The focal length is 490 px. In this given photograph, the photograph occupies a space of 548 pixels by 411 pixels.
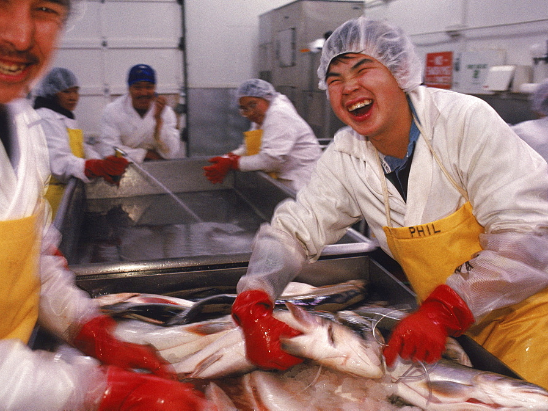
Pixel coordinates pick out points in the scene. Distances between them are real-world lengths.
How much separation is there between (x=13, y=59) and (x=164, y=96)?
263 inches

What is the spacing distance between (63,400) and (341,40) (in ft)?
4.61

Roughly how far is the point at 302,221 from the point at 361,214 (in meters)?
0.27

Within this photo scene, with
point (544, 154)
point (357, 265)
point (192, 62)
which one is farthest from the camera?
point (192, 62)

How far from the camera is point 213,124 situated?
8.13 m

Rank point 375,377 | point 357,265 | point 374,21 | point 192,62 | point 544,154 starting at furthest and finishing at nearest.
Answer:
point 192,62
point 544,154
point 357,265
point 374,21
point 375,377

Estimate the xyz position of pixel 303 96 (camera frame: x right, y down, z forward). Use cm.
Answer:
(46, -169, 751)

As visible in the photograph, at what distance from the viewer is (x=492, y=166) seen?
153 cm

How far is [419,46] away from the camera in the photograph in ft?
21.6

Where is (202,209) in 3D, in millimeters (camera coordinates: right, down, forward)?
(-561, 29, 3845)

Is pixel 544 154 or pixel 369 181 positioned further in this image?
pixel 544 154

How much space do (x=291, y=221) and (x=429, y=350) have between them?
77cm

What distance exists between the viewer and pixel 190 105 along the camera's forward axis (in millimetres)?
8030

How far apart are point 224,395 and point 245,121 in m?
7.13

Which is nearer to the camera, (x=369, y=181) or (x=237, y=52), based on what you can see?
(x=369, y=181)

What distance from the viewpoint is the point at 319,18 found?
7.24 meters

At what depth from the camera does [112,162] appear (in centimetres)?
395

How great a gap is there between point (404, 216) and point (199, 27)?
7189 millimetres

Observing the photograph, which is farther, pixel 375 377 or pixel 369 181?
pixel 369 181

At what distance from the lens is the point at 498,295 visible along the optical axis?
1.47m

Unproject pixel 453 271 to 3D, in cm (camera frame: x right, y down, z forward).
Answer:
(61, 22, 164)

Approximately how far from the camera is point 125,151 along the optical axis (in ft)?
15.3

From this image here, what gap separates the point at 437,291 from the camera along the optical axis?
1470 millimetres
